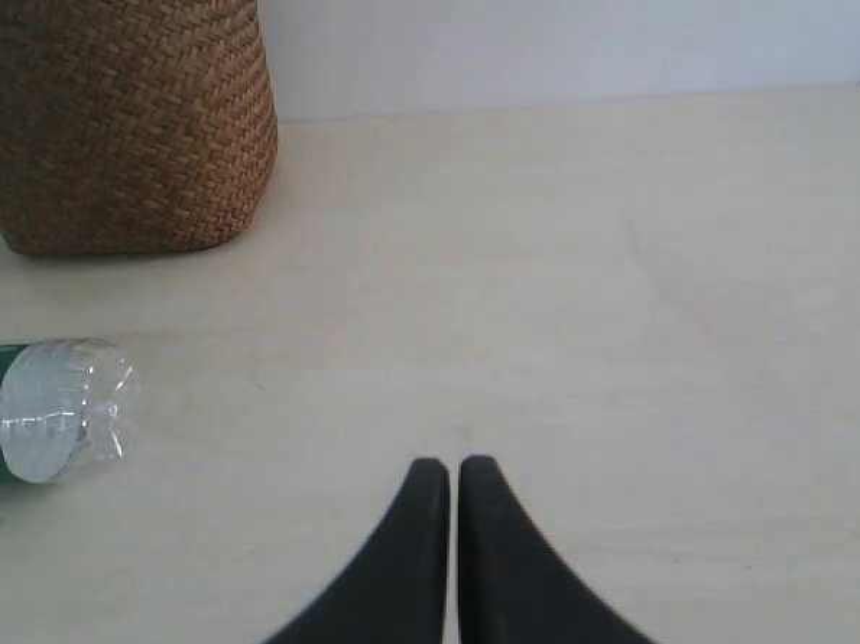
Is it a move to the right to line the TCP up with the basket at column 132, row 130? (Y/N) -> N
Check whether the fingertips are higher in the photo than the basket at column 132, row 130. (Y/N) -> N
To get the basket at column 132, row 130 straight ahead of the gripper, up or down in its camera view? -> up
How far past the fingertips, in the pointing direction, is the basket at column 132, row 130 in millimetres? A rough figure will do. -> 328 millimeters
